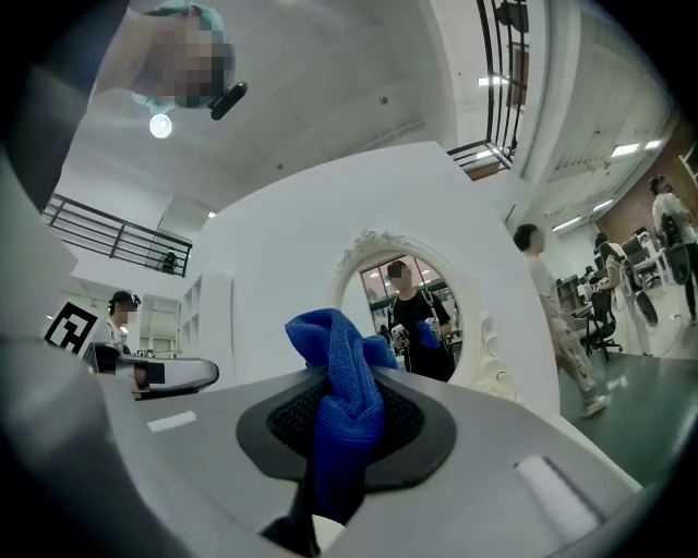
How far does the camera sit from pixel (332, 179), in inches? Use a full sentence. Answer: The range from the camera to pixel (332, 179) is 36.4 in.
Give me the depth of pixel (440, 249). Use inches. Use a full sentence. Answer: Along the camera's viewing axis, pixel (440, 249) is 21.2 in out.
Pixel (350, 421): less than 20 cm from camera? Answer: yes
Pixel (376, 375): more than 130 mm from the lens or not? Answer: no
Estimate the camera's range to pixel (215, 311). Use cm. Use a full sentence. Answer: Along the camera's viewing axis, pixel (215, 311) is 101.5 cm out.
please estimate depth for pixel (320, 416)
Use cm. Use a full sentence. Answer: Looking through the camera, pixel (320, 416) is about 7.0 cm away.
